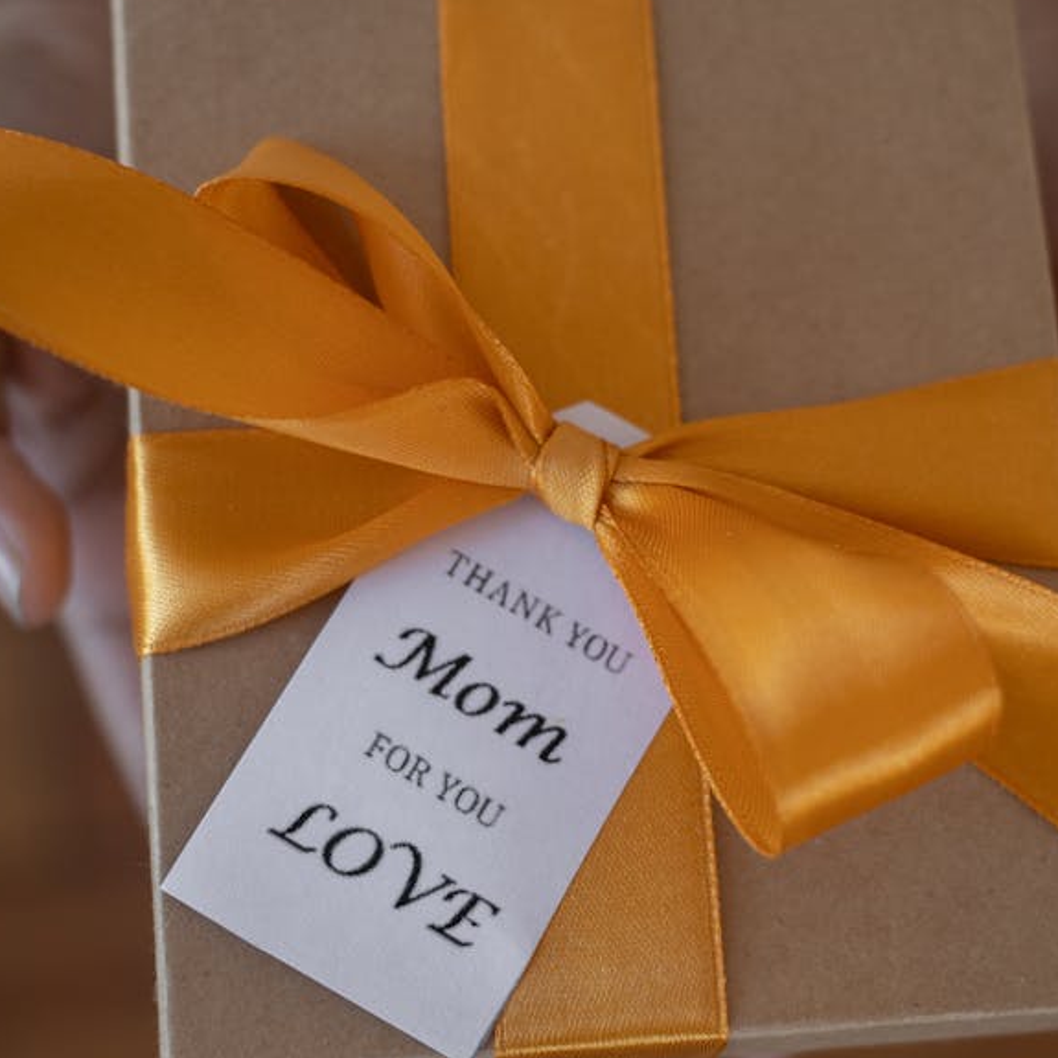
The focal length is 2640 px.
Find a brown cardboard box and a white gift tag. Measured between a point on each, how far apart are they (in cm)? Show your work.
Brown cardboard box: pixel (771, 310), depth ≈ 35.9 cm
White gift tag: pixel (437, 773), depth ≈ 34.1 cm
Gap across the image ≈ 7.6 cm
Depth gap = 35.9 - 34.1 = 1.8 cm
Straight-line distance = sqrt(gap across the image^2 + depth gap^2) = sqrt(7.6^2 + 1.8^2) = 7.8 cm
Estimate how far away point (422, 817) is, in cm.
34.0
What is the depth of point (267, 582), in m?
0.342
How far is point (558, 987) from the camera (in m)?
0.339
